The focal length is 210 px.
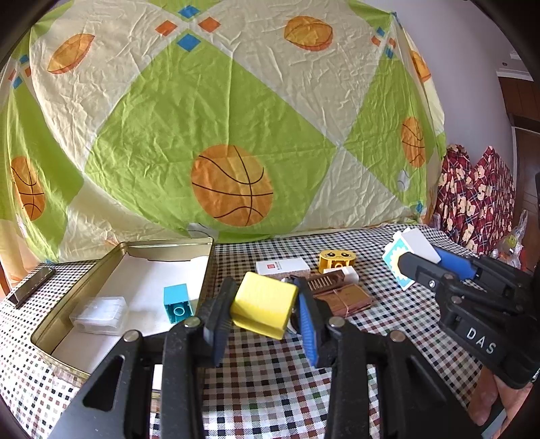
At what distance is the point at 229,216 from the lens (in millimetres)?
395

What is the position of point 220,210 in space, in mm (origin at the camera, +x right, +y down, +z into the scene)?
(-82, -37, 385)

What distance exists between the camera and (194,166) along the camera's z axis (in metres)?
0.347

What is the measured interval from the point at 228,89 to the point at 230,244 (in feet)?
1.058

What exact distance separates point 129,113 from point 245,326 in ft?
1.295

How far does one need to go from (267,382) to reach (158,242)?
0.312 meters

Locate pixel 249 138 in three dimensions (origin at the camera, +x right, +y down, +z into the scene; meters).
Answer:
(-0.026, -0.172, 0.358)

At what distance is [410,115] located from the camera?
1.451 feet

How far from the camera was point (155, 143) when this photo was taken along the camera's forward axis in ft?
1.017

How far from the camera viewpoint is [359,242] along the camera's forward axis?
0.438 meters

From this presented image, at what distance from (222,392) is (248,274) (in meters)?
0.127

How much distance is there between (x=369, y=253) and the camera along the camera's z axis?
0.388 meters

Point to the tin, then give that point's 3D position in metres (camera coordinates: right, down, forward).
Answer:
(128, 248), at (-0.269, 0.036, 0.345)

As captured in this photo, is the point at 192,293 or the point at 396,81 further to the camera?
the point at 396,81

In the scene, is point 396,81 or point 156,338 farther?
point 396,81

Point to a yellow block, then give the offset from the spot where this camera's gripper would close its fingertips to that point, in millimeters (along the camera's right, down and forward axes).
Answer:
[262, 305], offset (-1, 2, -33)

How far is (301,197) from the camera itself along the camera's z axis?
1.400ft

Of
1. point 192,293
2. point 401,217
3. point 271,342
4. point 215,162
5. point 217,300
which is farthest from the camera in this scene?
point 401,217

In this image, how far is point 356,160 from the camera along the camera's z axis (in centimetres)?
43.7
